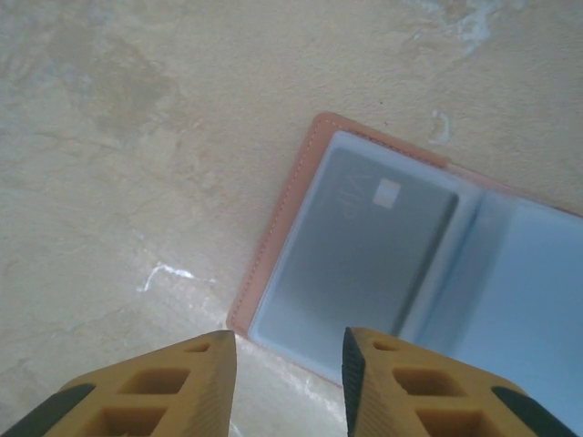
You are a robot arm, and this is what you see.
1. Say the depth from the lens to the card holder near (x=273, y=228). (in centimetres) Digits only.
15.8
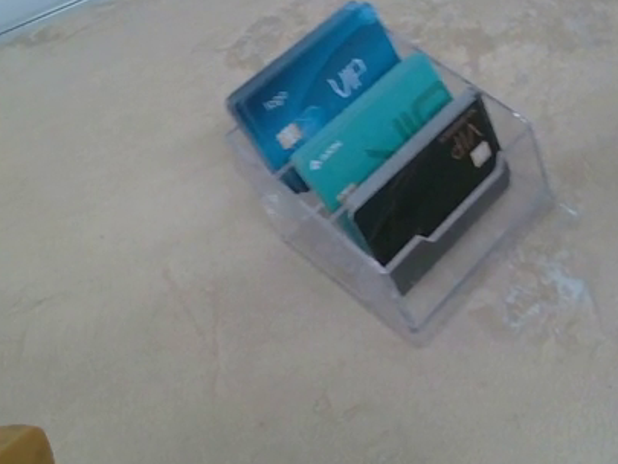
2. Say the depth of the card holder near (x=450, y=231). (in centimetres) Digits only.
26.3
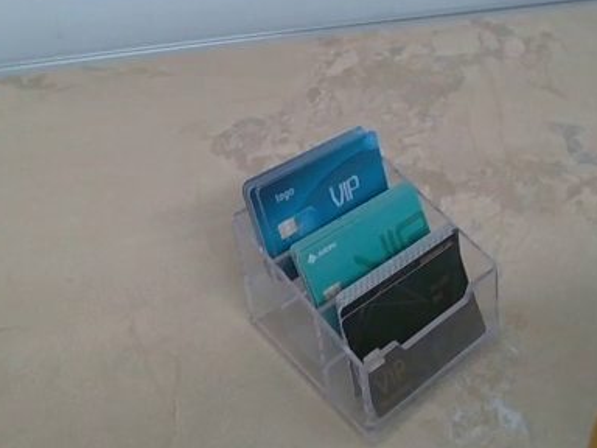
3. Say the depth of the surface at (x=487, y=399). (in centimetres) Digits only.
31.8
